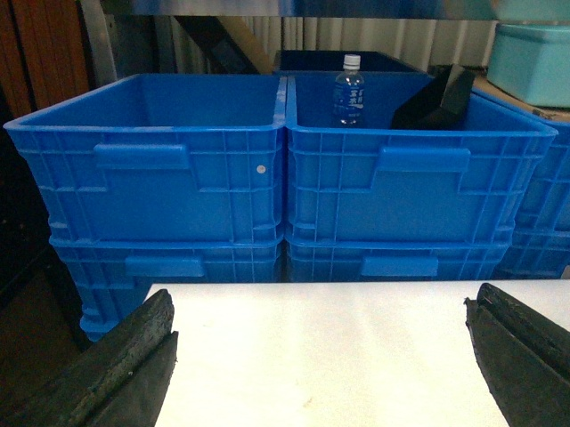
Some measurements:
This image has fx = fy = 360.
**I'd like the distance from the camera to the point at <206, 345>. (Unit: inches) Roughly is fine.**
Estimated at 16 inches.

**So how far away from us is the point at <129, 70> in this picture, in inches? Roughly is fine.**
33 inches, roughly.

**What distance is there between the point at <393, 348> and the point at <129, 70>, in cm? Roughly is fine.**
Straight line: 82 centimetres.

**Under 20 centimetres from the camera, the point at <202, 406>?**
No.

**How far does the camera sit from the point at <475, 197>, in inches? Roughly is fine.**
Maybe 18 inches.

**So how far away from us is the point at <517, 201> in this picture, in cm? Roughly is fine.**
The point at <517, 201> sits about 46 centimetres away.

